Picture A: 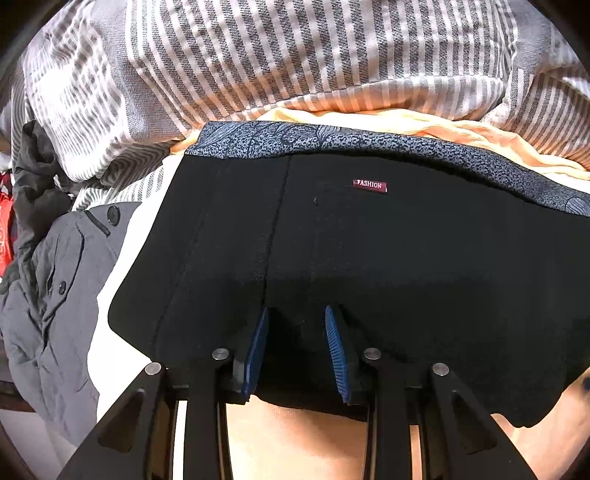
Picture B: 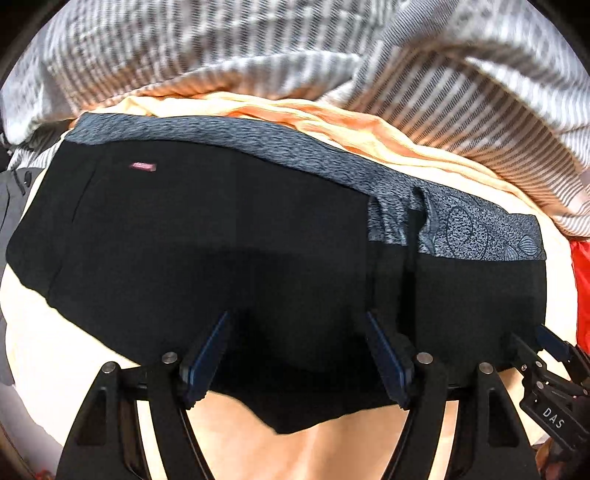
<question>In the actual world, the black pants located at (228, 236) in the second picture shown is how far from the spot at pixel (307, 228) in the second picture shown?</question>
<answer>2.0in.</answer>
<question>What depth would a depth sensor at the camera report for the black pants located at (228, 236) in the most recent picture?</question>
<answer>5.6in.</answer>
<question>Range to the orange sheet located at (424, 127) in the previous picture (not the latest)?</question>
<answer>5.8in.</answer>
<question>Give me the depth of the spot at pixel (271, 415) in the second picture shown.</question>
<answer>5.2in.</answer>
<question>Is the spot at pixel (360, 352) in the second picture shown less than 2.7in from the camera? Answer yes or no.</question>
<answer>No.</answer>
